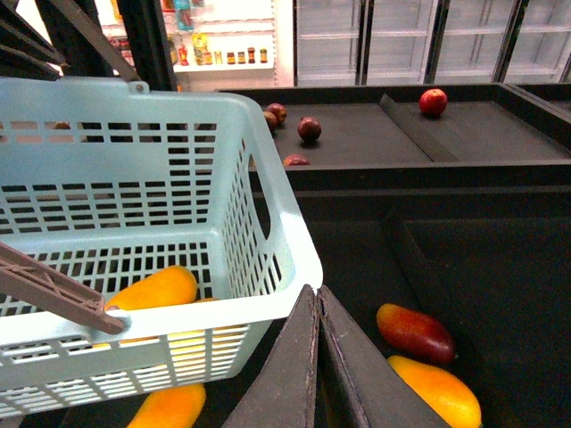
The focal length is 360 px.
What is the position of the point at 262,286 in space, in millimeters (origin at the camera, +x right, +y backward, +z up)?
(-20, -316, -61)

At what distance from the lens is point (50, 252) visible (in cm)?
43.2

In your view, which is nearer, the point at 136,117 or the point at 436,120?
the point at 136,117

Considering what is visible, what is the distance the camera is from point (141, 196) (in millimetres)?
442

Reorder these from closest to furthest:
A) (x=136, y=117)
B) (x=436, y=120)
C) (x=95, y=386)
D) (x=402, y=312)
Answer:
(x=95, y=386), (x=136, y=117), (x=402, y=312), (x=436, y=120)

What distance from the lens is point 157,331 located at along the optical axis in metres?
0.187

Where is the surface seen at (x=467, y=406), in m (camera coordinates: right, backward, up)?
(0.218, -0.421, -0.225)

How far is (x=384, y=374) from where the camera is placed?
6.7cm

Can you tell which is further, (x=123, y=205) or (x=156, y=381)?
(x=123, y=205)

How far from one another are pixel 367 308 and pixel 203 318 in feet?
1.487

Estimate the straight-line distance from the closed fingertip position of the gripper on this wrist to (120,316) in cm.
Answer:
13.1

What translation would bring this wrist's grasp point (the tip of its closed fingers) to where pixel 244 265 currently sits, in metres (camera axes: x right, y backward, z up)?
(-0.052, -0.273, -0.027)

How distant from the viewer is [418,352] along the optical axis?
19.62 inches

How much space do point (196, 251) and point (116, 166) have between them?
143mm

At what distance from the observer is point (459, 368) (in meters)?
0.487

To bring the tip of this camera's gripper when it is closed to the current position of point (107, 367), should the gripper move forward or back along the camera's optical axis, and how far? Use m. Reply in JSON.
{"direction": "forward", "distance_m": 0.141}

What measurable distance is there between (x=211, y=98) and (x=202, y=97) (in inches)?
0.42

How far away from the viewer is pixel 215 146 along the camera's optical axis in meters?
0.425

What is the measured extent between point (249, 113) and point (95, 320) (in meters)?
0.266

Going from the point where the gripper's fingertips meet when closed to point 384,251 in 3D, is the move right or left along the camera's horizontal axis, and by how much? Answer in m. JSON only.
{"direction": "right", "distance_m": 0.191}

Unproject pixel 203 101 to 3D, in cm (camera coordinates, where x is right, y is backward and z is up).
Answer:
(-9.1, -39.3, 13.0)

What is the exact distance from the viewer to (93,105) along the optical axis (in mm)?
366

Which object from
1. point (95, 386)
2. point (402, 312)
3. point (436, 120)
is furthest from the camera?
point (436, 120)

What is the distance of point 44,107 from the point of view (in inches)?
13.85

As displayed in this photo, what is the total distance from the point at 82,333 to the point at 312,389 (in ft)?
0.509

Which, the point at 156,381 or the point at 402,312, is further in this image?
the point at 402,312
